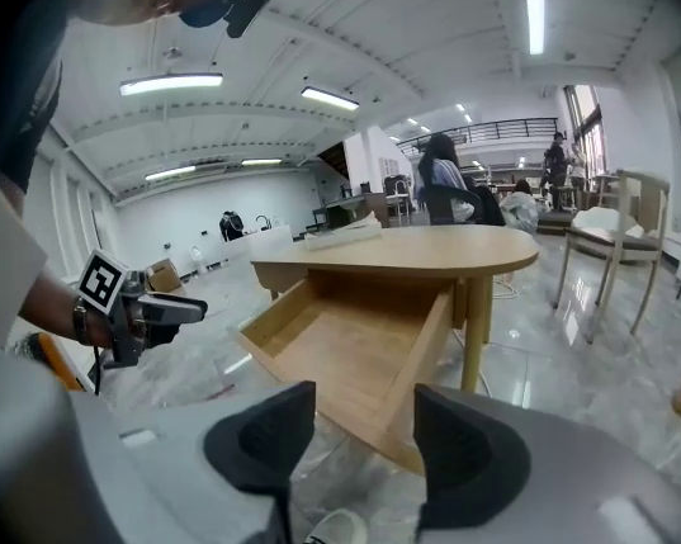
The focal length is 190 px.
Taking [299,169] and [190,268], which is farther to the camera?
[299,169]

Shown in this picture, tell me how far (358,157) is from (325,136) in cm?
110.9

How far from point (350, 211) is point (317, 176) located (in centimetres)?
490.4

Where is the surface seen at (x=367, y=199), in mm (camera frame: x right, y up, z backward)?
(320, 908, -2319)

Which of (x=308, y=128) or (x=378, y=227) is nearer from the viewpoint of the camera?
(x=378, y=227)

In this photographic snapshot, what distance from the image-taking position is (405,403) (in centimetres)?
15.7

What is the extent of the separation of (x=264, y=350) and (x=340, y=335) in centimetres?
17.6

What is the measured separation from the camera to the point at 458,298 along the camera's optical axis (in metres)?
0.279

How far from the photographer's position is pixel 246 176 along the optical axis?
18.041 feet

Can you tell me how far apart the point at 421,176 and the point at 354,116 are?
156.91 inches

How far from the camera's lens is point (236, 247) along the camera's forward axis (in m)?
3.079

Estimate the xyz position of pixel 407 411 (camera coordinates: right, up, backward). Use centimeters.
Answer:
(6.8, -14.7, -16.3)

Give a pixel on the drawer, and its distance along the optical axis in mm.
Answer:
(348, 340), 334 mm

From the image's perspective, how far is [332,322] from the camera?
0.396 m

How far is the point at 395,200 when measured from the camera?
4282 mm

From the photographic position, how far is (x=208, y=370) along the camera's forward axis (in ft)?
2.721

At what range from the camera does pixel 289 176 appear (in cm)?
629.8

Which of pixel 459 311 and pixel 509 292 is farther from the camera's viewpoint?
pixel 509 292
